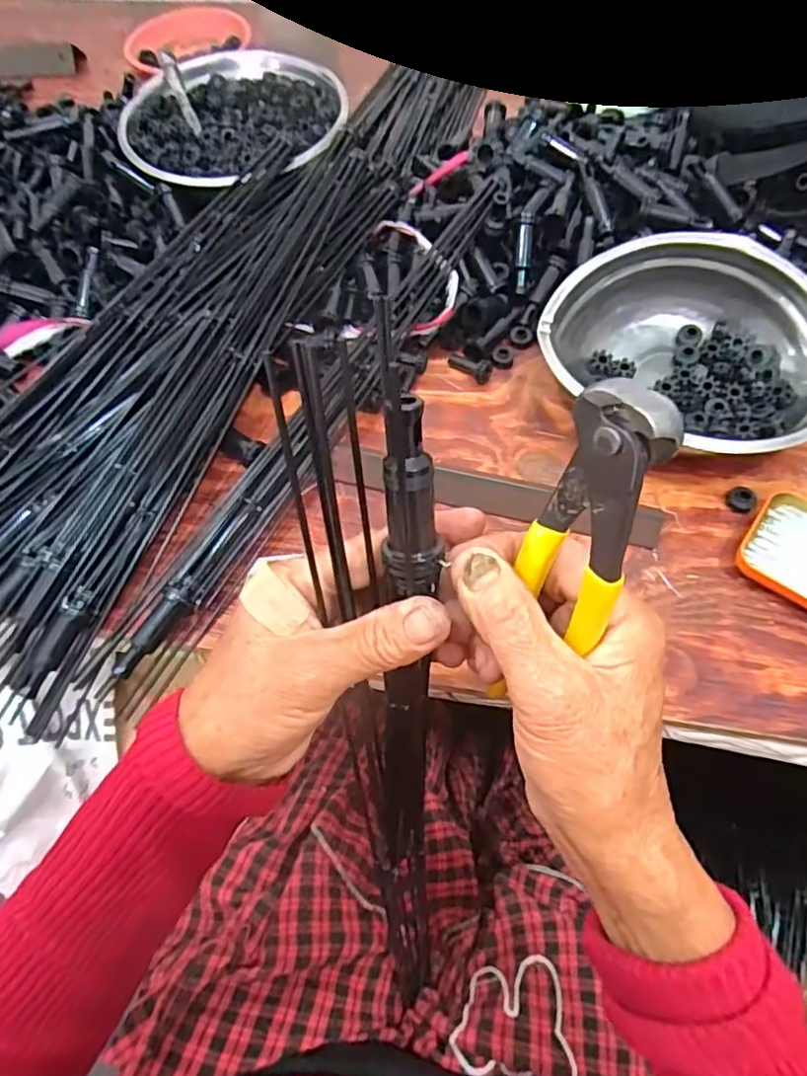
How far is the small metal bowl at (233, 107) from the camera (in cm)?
64.1
